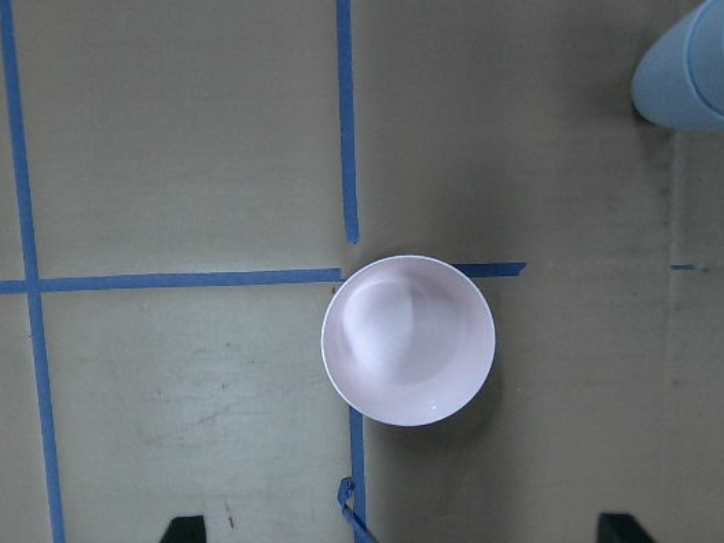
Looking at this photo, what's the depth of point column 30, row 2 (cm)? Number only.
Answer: 44.9
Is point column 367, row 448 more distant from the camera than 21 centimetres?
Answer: yes
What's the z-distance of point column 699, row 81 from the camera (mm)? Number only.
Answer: 352
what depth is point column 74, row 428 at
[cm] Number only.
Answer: 48.6
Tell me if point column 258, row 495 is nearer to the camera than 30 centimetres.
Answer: no
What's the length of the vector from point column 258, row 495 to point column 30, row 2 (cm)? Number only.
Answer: 39.8
